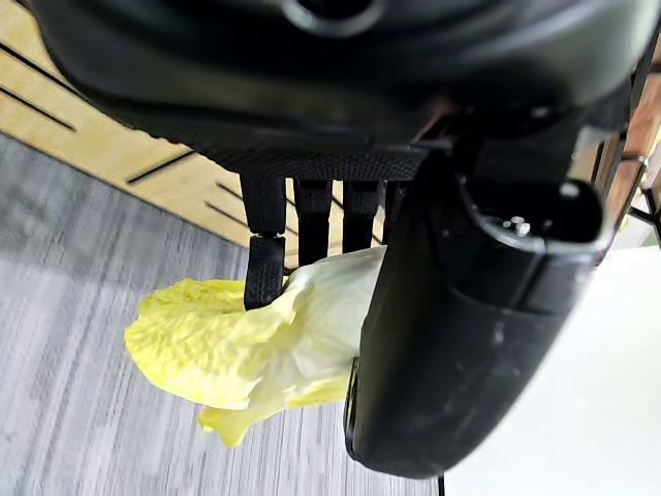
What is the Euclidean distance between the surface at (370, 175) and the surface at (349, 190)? 0.057 metres
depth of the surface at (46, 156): 0.597 metres
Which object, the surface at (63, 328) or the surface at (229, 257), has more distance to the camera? The surface at (229, 257)
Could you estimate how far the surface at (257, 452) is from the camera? 0.933 metres
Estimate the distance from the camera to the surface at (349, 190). 0.138 metres
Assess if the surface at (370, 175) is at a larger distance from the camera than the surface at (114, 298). Nope
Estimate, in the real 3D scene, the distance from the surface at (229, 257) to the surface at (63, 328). 0.423 metres
